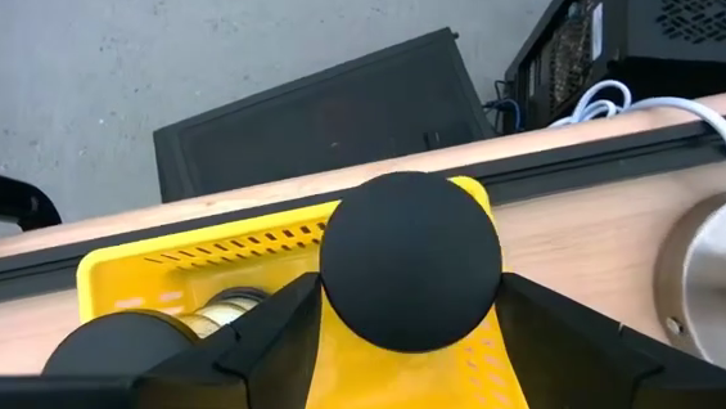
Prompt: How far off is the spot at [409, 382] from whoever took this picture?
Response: Approx. 19.5 centimetres.

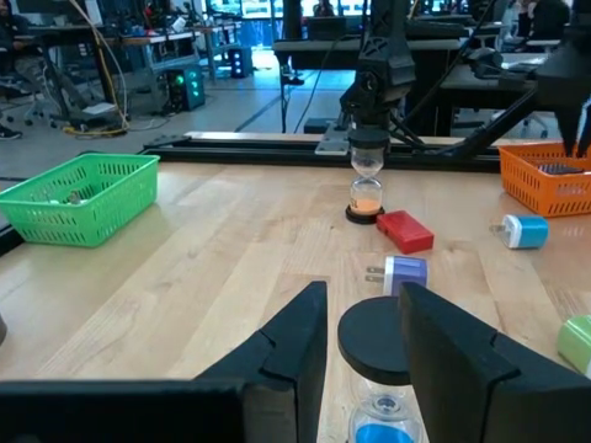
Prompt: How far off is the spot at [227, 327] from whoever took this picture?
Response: Approx. 31.5 centimetres.

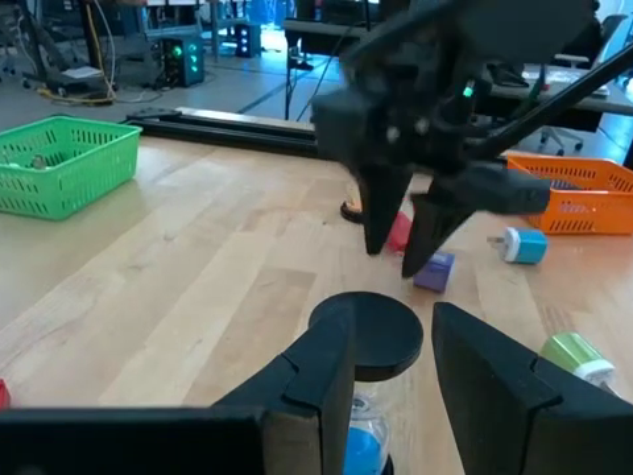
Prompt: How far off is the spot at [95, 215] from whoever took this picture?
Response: Approx. 44.2 centimetres.

